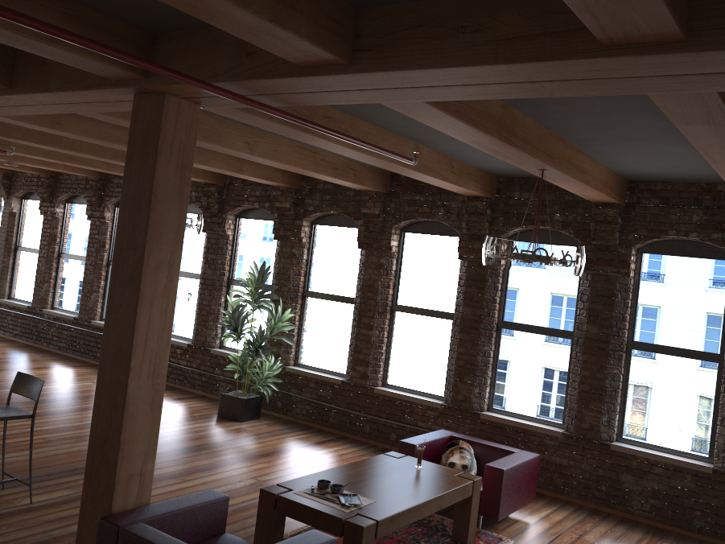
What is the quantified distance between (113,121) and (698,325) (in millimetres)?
5803

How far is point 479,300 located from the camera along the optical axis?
822cm

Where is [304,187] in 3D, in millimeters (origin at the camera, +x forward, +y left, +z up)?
(9758, 793, 1165)

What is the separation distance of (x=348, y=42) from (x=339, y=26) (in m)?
0.09

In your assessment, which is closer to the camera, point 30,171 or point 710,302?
point 710,302

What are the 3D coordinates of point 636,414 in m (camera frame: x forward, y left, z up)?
(7.33, -2.82, -1.47)

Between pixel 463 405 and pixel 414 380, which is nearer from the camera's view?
pixel 463 405

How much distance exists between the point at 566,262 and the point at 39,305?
10897mm

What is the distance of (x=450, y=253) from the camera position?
8689mm

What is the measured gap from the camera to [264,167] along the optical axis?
9199 millimetres

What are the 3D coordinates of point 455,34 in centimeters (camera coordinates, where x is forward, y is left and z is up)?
(299, -40, 101)

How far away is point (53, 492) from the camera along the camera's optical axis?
608 centimetres

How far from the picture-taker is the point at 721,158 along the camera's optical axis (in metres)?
4.35

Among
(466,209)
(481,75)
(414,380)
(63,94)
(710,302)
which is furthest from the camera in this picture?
(414,380)

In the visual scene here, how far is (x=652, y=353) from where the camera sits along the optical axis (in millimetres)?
7268

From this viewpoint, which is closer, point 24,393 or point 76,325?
point 24,393

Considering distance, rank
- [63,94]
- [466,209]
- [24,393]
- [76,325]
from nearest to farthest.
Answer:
[63,94] → [24,393] → [466,209] → [76,325]

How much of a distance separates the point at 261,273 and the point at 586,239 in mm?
4062

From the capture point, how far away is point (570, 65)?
2.77 m

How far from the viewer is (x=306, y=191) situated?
383 inches

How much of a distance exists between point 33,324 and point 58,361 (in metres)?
1.78

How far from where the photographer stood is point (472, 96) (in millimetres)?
3450

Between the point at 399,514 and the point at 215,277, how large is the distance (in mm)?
6469
